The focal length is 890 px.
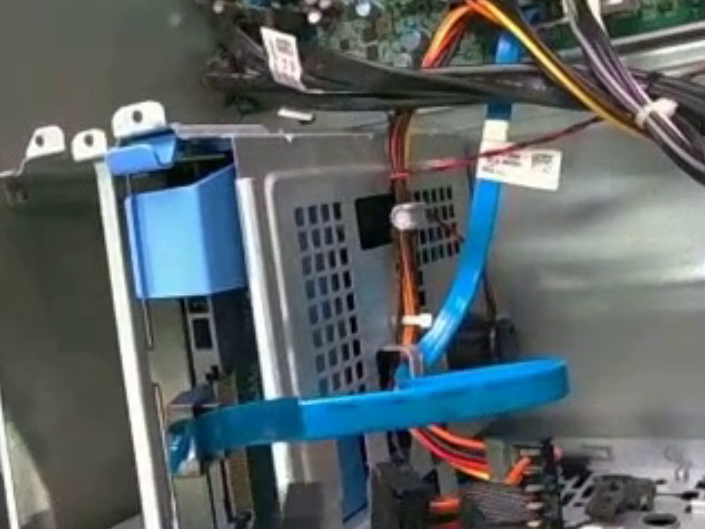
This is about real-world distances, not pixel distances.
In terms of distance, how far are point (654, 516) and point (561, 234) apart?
10.2cm

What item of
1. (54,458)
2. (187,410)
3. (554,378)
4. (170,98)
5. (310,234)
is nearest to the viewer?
(554,378)

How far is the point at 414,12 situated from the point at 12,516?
216mm

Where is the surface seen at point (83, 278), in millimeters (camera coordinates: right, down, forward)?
(-89, 5, 292)

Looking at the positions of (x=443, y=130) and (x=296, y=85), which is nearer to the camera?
(x=296, y=85)

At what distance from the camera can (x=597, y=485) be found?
29.5cm

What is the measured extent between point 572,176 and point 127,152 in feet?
0.579

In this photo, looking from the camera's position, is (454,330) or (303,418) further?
(454,330)

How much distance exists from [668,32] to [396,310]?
0.127 metres

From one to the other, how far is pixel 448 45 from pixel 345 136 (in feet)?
0.166

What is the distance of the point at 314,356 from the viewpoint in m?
0.235

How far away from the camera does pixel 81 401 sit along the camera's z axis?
28.3cm

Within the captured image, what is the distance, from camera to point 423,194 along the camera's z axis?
0.293 meters

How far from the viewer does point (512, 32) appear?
26.1cm

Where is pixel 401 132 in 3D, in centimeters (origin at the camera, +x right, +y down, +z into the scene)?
(1.5, -4.2, 27.7)

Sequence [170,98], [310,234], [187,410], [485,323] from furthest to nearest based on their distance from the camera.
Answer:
[170,98], [485,323], [310,234], [187,410]

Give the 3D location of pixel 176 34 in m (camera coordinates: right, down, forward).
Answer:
(-0.069, -0.091, 0.341)

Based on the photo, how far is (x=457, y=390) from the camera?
17.8 centimetres

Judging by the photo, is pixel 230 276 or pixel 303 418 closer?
pixel 303 418

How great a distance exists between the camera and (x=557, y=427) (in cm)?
34.1

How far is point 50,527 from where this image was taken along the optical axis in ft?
0.860

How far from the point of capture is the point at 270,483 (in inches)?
8.81

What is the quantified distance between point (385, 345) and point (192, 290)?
7.6 cm
